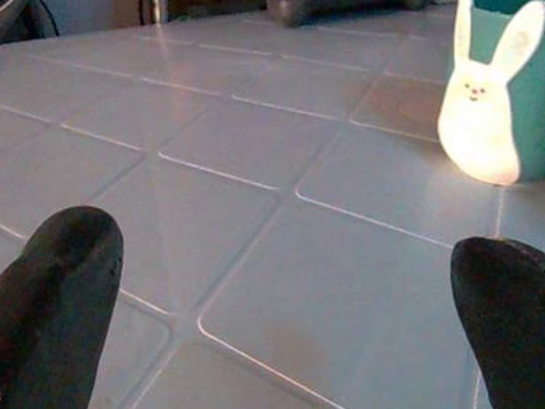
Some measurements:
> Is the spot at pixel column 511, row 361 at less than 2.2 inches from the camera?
no
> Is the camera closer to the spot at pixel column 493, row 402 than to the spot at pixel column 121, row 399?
yes
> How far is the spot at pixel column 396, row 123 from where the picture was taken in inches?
14.1 inches
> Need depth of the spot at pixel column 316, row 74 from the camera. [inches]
17.7 inches
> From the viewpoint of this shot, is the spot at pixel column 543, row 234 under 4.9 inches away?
no
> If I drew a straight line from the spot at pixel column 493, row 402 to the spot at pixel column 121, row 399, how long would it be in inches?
5.2 inches
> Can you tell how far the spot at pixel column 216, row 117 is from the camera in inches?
15.0 inches
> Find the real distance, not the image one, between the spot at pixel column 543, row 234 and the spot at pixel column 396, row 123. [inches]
5.4 inches
